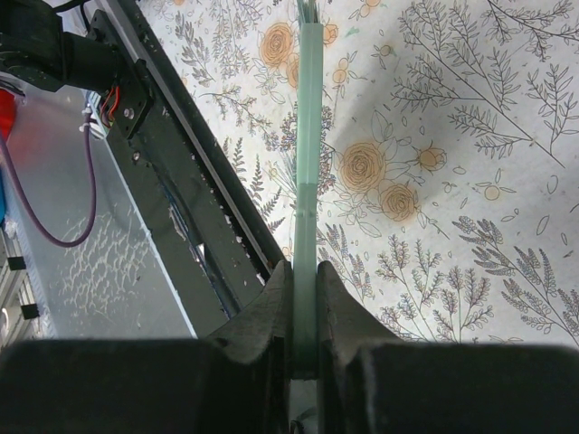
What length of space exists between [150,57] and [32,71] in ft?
0.42

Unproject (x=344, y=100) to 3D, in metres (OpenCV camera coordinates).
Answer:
(0.044, -0.093, 0.314)

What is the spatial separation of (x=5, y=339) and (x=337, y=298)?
947mm

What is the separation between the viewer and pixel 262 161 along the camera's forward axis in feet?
1.22

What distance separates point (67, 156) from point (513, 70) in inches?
25.22

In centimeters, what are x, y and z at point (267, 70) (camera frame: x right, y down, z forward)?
(-2.0, -13.7, 36.6)

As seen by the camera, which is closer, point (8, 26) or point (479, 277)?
point (479, 277)

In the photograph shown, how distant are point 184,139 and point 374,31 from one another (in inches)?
9.65

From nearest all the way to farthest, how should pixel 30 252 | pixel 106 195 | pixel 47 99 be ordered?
pixel 106 195, pixel 47 99, pixel 30 252

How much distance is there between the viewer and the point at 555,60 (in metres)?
0.22

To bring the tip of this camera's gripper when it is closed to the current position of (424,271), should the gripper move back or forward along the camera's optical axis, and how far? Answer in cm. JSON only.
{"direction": "forward", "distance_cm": 12.4}

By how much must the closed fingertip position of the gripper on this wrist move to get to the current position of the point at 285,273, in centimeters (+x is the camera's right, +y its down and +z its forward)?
(-0.7, -0.2, -2.3)

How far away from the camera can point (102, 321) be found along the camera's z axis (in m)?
0.57

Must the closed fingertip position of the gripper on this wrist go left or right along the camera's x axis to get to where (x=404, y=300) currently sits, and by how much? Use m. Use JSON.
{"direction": "right", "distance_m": 0.078}

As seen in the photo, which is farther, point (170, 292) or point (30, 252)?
point (30, 252)

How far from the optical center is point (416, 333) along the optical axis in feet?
0.91

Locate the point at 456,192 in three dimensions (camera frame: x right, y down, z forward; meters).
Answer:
(0.113, -0.017, 0.258)

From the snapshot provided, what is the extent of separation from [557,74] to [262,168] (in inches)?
9.42

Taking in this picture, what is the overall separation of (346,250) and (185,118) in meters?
0.26

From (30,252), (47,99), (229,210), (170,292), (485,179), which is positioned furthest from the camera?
(30,252)

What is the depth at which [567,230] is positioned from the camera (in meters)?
0.22

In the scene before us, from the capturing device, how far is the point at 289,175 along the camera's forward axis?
351 millimetres

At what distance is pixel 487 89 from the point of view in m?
0.24

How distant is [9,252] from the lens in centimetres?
82.7

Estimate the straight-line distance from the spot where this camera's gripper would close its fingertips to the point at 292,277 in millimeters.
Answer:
26

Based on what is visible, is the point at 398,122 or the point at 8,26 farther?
the point at 8,26

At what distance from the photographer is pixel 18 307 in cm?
78.3
